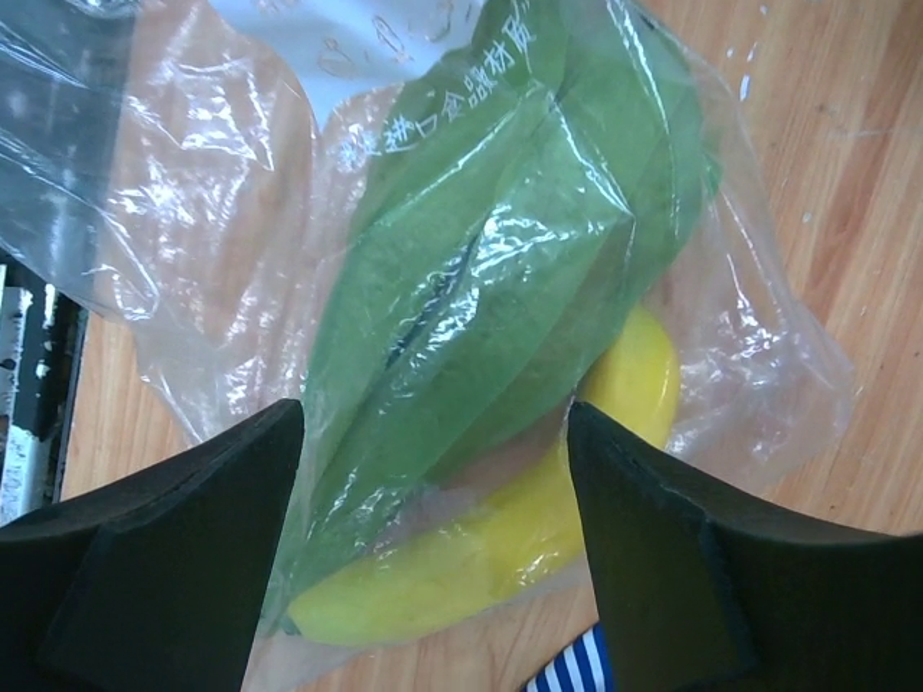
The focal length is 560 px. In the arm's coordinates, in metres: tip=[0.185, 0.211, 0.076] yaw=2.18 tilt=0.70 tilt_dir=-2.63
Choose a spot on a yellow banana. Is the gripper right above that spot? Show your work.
Yellow banana: at (398, 594)
Spot straight below the gripper: (431, 404)
Gap right in the picture ≈ -0.010 m
Gap up in the picture ≈ -0.058 m
Picture right, in the arm's axes = (cos(yaw), sin(yaw)) = (cos(2.18), sin(2.18)) = (-0.572, 0.820)
Picture up, in the arm's axes = (-sin(yaw), cos(yaw)) = (-0.820, -0.572)
Move = gap right × picture right + gap up × picture up = -0.010 × (-0.572, 0.820) + (-0.058) × (-0.820, -0.572) = (0.053, 0.025) m
New position = tip + move = (0.185, 0.211) + (0.053, 0.025) = (0.238, 0.236) m
Length of the move = √(0.053² + 0.025²) = 0.059 m
Lined up (within 0.02 m)? 0.059 ≥ 0.02, so no
